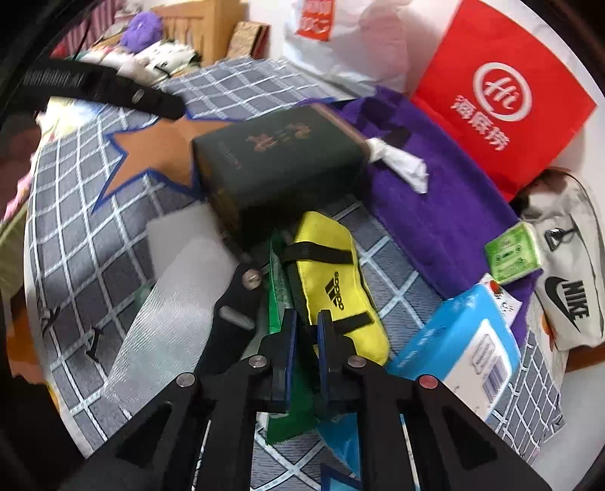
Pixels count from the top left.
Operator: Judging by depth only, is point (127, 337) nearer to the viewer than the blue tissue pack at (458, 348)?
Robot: yes
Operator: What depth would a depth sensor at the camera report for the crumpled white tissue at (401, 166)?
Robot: approximately 8.9 inches
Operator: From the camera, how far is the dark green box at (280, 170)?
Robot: approximately 5.3 inches
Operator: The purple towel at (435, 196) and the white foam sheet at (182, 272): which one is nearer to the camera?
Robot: the white foam sheet
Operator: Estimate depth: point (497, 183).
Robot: approximately 9.8 inches
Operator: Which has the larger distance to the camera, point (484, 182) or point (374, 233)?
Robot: point (484, 182)
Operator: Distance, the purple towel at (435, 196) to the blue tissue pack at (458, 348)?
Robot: approximately 7.5 inches
